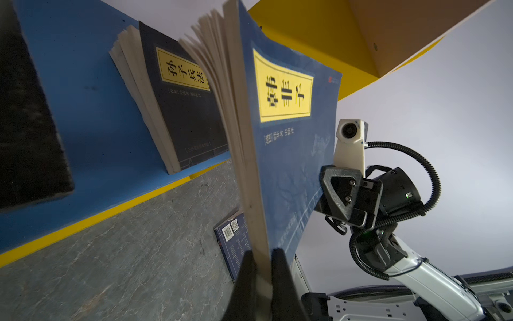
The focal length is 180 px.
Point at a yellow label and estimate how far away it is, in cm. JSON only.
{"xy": [180, 71], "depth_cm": 20.1}
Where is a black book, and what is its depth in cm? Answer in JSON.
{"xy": [166, 81], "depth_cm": 18.4}
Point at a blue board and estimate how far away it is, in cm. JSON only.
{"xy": [70, 30], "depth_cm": 15.5}
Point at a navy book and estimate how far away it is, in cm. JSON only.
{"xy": [276, 89], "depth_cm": 10.4}
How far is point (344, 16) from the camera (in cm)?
27.0
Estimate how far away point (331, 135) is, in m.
0.223
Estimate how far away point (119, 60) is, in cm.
17.8
